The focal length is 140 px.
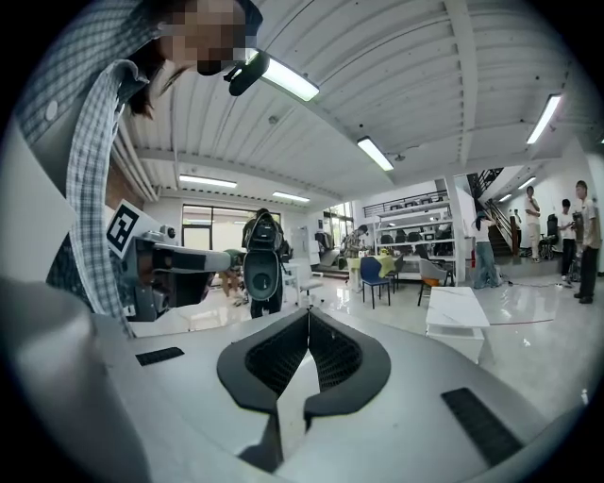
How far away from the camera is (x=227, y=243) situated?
14.447 ft

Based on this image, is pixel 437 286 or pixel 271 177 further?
pixel 271 177

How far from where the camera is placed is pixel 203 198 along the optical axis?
369.7cm

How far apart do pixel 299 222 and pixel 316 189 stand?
183.5 cm

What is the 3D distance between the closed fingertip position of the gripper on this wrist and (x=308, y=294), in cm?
267.8

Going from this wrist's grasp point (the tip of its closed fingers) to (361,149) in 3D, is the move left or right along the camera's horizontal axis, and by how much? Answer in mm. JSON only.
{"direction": "right", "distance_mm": 930}

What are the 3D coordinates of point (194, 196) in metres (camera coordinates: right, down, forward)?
(-3.371, -1.345, 3.506)

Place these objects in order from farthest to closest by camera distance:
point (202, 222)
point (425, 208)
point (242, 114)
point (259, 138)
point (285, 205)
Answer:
point (285, 205) > point (202, 222) > point (425, 208) > point (259, 138) > point (242, 114)

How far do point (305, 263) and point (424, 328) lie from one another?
7.318 ft

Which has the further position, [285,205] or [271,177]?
[285,205]

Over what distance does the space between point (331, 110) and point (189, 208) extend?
4573 mm

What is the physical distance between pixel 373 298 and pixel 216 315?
257.6 cm

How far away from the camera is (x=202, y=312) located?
80.14 inches

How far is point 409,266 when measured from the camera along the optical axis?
3604mm

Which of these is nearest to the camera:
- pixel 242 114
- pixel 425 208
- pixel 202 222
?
pixel 242 114

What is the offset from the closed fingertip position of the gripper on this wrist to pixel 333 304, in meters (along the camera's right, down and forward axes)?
(0.469, 1.083, 2.352)

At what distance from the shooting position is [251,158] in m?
2.54

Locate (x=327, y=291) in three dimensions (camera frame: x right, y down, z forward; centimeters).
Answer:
(44.8, 117.2, 328.2)

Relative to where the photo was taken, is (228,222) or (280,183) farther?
(228,222)

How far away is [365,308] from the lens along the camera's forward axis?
2107mm

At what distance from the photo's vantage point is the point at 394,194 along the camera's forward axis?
642.2 cm

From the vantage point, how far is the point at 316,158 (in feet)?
8.89

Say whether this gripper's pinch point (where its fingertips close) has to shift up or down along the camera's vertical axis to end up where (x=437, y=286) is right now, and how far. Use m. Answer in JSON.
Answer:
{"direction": "down", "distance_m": 0.551}

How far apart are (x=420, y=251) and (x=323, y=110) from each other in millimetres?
2880

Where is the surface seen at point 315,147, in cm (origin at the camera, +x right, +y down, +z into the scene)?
(13.8, -172.7, 234.4)

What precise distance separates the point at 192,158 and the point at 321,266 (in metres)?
5.24

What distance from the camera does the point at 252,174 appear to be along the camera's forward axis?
284.3 centimetres
